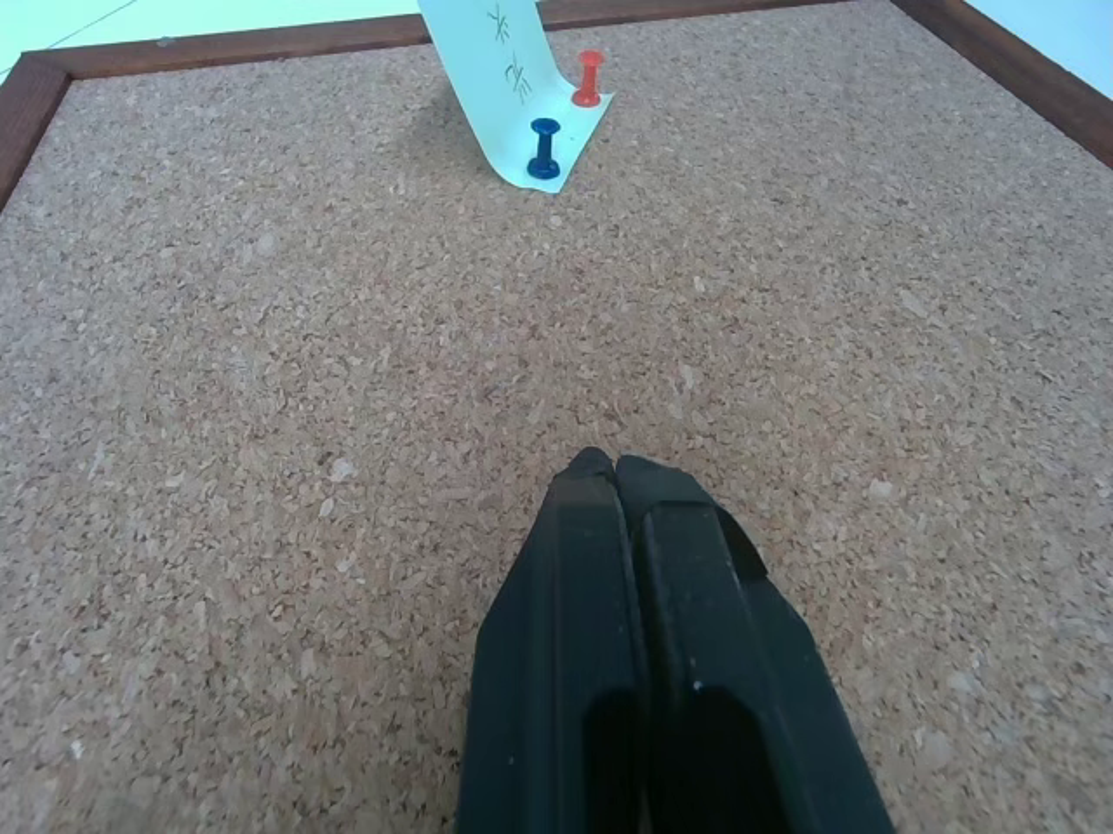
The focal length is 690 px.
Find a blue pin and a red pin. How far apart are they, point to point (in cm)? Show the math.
Blue pin: at (545, 148), depth ≈ 15.7 cm
Red pin: at (592, 79), depth ≈ 17.8 cm
Offset in the image plane ≈ 2.9 cm
Depth offset = 17.8 − 15.7 = 2.1 cm
Distance = √(offset in the image plane² + depth offset²) = √(2.9² + 2.1²) = 3.6 cm
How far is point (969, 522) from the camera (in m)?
0.101
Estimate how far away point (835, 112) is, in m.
0.177
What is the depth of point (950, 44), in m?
0.200
